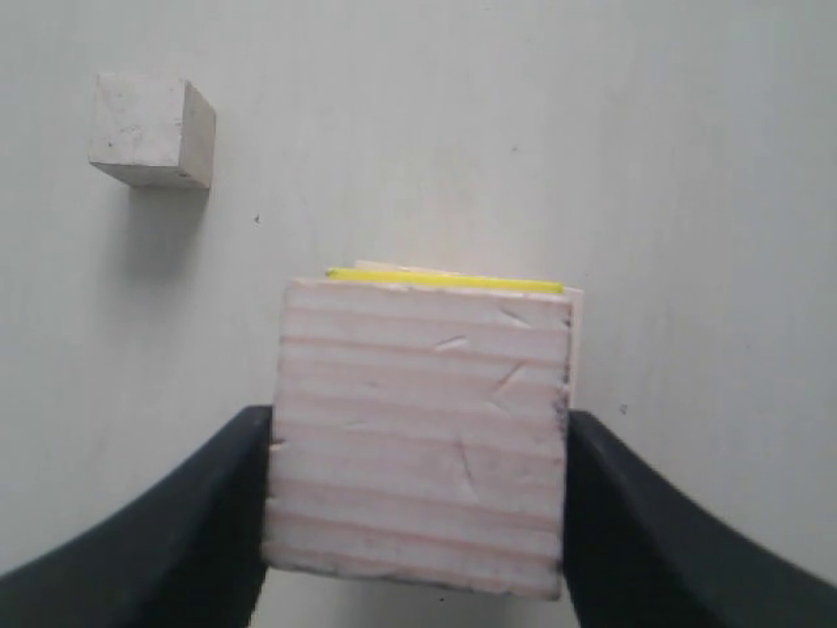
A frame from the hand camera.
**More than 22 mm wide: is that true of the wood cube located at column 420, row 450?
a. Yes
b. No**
a.

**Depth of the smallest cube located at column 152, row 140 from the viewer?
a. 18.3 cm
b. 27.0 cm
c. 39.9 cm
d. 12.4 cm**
b.

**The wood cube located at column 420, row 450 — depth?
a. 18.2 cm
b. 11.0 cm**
b.

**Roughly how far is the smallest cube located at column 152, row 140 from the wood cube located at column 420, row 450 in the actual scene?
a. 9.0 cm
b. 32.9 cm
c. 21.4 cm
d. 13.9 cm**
c.

